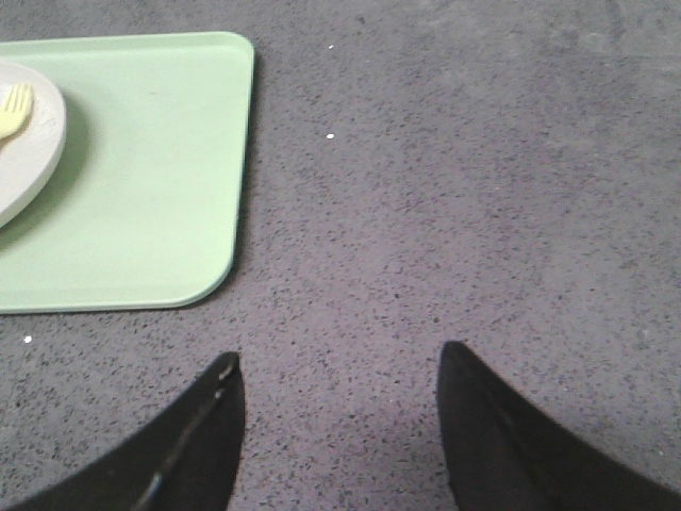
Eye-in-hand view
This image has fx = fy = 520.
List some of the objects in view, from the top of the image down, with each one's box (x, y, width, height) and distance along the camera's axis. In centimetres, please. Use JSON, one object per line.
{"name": "light green tray", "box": [0, 32, 254, 281], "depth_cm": 35.8}
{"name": "white plate", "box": [0, 61, 66, 167], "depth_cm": 37.9}

